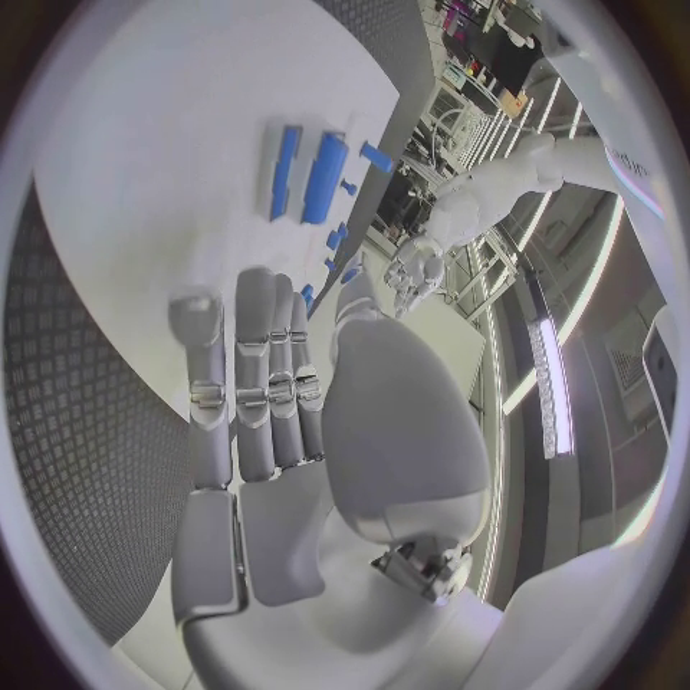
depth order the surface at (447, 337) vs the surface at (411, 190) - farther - the surface at (411, 190)
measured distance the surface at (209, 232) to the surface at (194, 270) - 0.8 inches
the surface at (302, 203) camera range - 6.3 inches
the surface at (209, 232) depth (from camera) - 3.5 inches
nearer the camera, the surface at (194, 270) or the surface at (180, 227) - the surface at (180, 227)
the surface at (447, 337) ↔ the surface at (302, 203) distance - 50.1 inches
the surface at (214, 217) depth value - 3.4 inches
